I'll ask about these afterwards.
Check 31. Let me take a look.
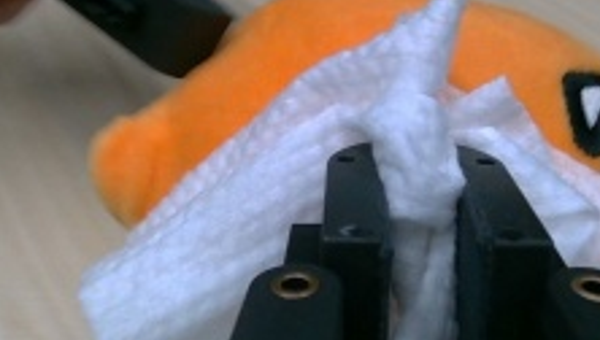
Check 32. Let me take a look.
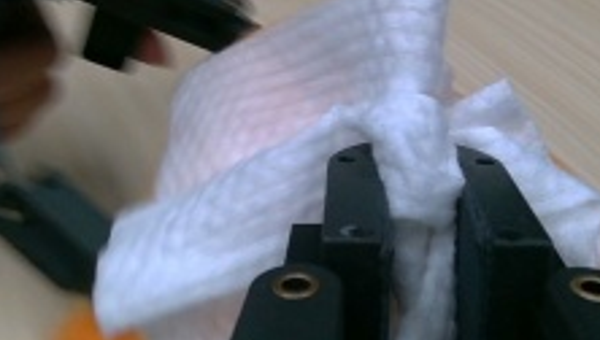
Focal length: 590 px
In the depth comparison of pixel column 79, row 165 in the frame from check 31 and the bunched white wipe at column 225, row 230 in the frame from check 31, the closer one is the bunched white wipe at column 225, row 230 in the frame from check 31.
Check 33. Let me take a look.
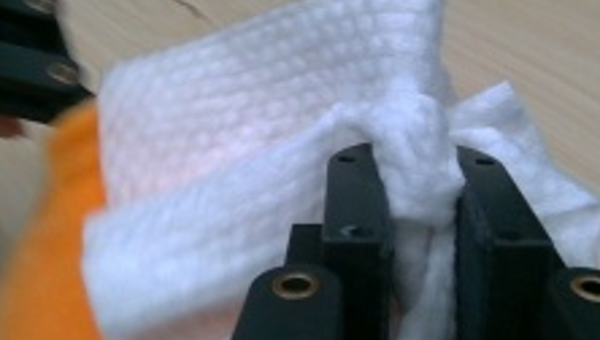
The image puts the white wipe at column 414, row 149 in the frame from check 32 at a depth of 91 millimetres.
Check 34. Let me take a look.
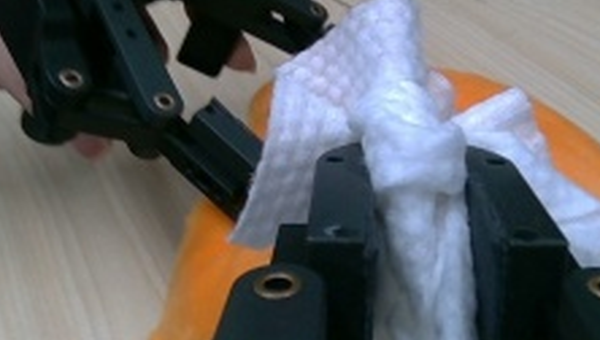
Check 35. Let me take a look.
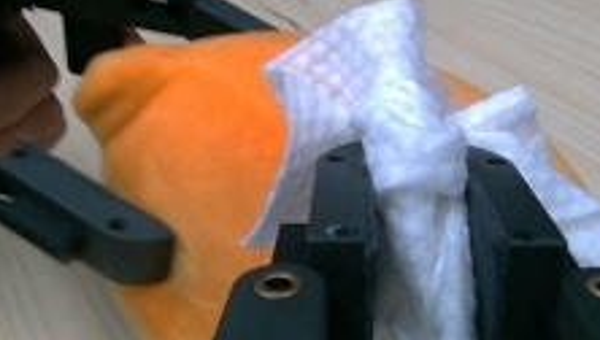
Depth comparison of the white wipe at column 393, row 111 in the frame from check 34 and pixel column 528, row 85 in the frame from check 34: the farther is pixel column 528, row 85 in the frame from check 34.
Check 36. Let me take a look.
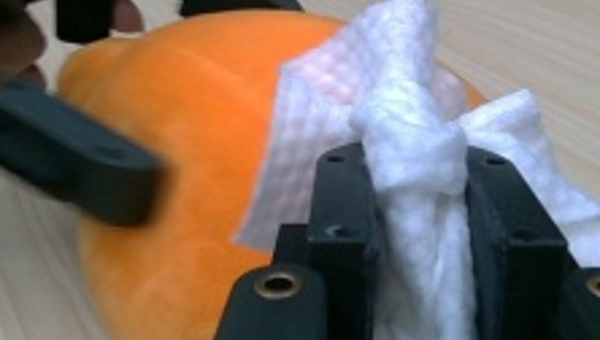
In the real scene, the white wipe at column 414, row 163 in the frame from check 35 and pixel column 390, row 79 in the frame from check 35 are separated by 22 millimetres, point to point.
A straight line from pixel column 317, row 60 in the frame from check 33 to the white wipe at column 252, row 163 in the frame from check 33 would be 33 millimetres long.
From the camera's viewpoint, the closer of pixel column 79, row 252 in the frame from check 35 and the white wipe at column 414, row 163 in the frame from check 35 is the white wipe at column 414, row 163 in the frame from check 35.
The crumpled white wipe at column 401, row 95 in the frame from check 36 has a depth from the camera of 99 millimetres.
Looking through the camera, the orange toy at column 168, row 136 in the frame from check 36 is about 125 millimetres away.
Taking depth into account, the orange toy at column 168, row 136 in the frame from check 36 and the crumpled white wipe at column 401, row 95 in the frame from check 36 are 52 millimetres apart.
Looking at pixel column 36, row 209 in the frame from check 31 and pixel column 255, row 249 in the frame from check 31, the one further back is pixel column 36, row 209 in the frame from check 31.
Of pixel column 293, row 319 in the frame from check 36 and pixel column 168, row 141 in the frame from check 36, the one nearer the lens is pixel column 293, row 319 in the frame from check 36.
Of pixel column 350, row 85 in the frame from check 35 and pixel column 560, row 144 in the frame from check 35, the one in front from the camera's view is pixel column 350, row 85 in the frame from check 35.
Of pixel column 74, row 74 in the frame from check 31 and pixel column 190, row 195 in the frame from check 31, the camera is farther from pixel column 74, row 74 in the frame from check 31.
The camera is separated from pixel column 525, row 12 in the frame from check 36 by 364 millimetres.
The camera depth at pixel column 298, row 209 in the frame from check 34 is 120 millimetres.
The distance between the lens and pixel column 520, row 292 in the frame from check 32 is 71 millimetres.
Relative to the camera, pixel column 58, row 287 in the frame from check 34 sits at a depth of 239 millimetres.
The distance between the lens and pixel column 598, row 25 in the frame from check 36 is 339 millimetres.
